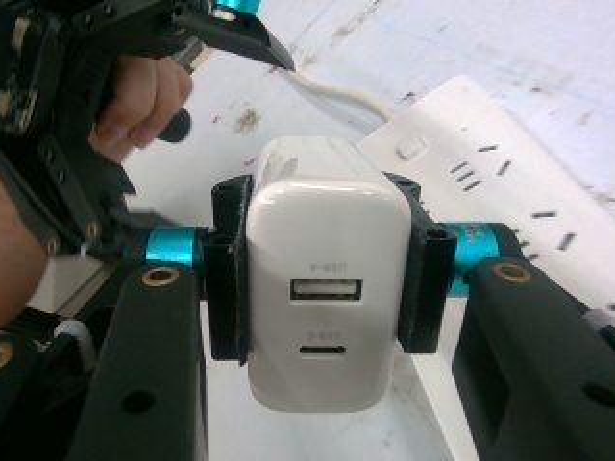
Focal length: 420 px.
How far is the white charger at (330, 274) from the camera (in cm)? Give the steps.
Physical size ≈ 3.1 cm
Opposite edges: (250, 274), (402, 274)
Apparent size = 402 - 250 = 152 px
Distance from the camera = focal length * physical size / apparent size = 420 * 3.1 / 152 = 8.6 cm
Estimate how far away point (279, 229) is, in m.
0.083
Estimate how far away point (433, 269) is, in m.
0.084
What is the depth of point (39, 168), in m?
0.170
